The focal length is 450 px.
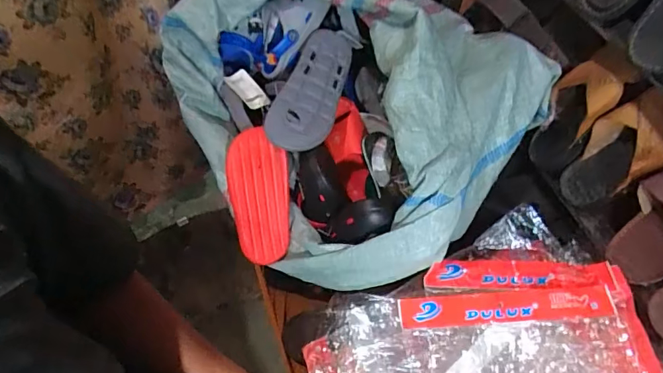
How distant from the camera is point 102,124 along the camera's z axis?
1267mm

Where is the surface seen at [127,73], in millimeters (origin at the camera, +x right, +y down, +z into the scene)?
(-634, -349, 1384)

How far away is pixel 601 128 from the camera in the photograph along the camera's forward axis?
2.135ft

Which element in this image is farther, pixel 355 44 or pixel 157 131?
pixel 157 131

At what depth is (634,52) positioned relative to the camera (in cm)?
54.2

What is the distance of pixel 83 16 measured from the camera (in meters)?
1.132

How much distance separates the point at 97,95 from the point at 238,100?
0.738 meters

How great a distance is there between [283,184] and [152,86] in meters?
0.943

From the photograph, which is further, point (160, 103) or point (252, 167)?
point (160, 103)

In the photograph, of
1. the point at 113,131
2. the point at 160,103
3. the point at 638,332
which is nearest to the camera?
the point at 638,332

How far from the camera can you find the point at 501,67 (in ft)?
2.163

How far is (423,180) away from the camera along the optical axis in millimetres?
560

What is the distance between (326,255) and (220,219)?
4.016ft

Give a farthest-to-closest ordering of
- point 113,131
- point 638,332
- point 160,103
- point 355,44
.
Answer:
point 160,103
point 113,131
point 355,44
point 638,332

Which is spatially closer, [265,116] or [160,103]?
[265,116]

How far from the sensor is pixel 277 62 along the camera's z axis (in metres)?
0.717

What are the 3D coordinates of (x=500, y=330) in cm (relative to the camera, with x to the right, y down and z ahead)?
(22.7, 19.6, 60.3)

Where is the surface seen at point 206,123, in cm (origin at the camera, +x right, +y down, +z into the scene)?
(-19.3, -9.6, 68.5)

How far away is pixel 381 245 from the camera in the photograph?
60.4cm

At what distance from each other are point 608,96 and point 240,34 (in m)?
0.545

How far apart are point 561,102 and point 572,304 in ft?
1.008

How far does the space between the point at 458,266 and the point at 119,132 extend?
1.107 m

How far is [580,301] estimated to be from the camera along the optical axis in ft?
1.980
